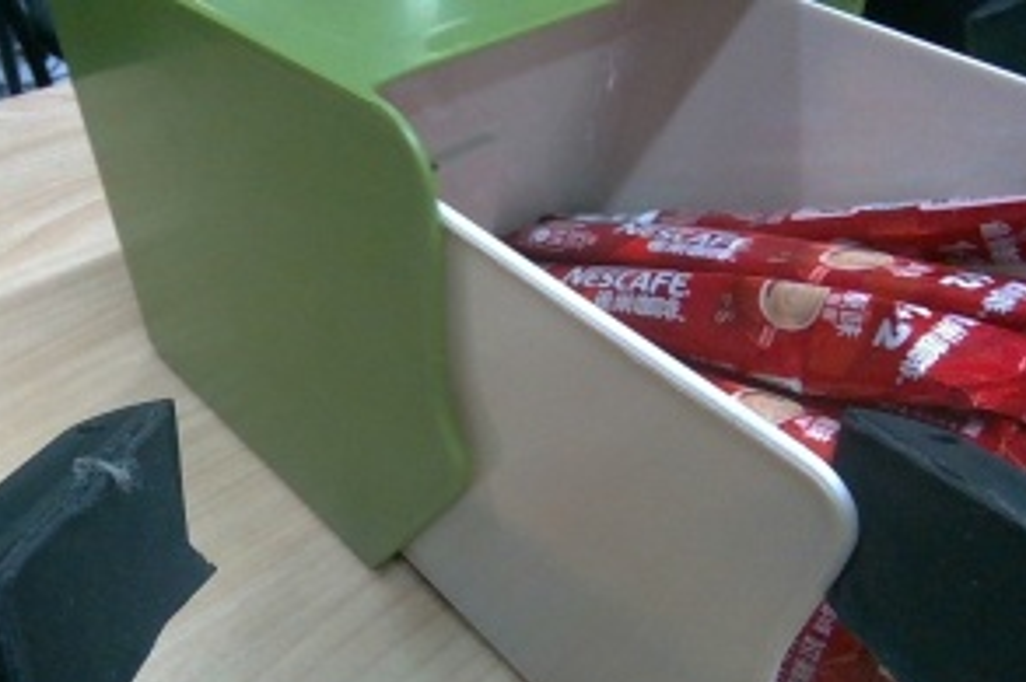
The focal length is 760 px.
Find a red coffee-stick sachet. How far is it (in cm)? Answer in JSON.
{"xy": [831, 341], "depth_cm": 15.1}
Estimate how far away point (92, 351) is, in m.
0.262
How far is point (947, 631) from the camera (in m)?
0.073
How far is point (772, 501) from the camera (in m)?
0.086
